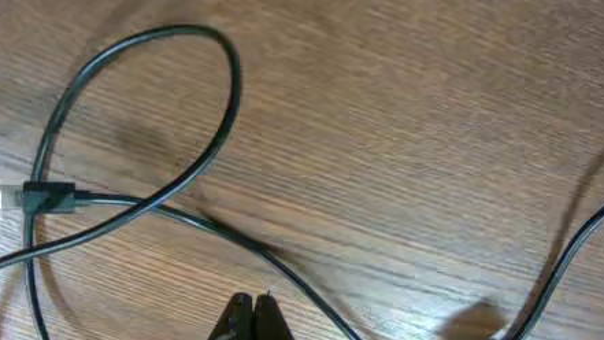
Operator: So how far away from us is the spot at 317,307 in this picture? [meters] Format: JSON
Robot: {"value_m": 0.188}
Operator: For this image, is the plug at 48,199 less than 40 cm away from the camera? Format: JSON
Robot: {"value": true}
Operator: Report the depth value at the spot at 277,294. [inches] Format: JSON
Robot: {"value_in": 7.3}
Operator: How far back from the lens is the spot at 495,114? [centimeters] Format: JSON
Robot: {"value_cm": 17.5}
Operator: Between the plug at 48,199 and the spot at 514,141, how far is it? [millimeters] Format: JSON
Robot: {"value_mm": 182}
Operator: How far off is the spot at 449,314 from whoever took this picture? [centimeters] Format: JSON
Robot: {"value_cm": 19.3}
